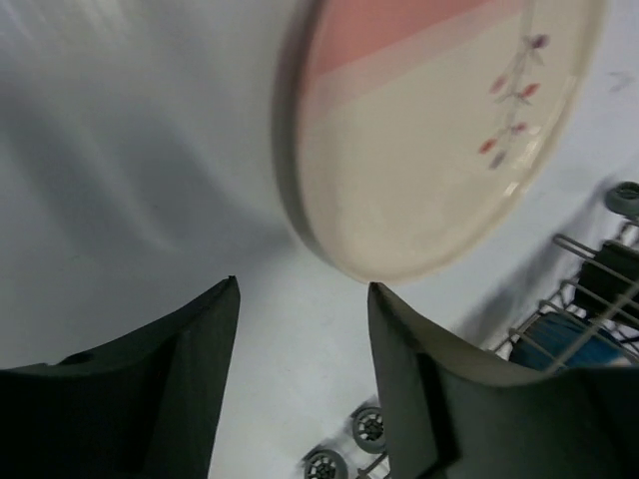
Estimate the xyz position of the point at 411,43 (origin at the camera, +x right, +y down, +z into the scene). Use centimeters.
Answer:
(4.1, -8.7, 16.9)

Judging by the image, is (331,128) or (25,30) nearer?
(25,30)

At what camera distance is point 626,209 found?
368 mm

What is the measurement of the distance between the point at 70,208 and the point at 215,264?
59 millimetres

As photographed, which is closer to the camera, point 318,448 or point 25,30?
point 25,30

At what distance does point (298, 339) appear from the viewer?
0.757 feet

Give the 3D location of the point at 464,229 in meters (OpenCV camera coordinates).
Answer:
(0.104, -0.009, 0.277)

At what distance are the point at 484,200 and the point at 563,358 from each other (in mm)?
143

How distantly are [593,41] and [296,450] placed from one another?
0.355m

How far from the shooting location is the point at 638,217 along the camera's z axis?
14.72 inches

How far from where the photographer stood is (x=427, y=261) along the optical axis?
10.64 inches

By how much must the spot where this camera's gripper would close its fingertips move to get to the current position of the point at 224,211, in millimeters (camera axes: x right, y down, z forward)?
(-31, -30, 6)

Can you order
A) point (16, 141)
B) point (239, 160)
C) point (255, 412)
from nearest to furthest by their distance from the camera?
point (16, 141) < point (239, 160) < point (255, 412)

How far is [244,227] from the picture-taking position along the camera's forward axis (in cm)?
16.5

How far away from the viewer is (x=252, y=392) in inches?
9.09

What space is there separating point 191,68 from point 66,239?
6.8cm

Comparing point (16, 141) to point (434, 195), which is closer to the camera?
point (16, 141)

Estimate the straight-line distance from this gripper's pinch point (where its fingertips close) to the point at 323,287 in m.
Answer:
0.072

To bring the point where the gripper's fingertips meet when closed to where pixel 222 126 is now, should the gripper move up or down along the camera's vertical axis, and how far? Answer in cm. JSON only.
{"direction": "up", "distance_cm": 5.9}

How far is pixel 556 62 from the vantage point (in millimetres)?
239

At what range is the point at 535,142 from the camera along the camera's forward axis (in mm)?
274

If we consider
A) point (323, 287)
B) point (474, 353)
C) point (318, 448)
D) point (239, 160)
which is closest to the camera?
point (474, 353)

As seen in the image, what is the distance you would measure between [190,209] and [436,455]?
4.49 inches

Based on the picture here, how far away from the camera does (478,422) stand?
52mm

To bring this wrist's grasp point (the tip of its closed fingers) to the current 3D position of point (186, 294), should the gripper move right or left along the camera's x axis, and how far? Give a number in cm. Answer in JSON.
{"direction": "left", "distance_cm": 4.9}

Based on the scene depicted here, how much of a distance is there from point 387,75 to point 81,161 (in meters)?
0.125

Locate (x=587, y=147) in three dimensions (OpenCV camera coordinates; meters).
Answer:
(0.229, -0.081, 0.328)
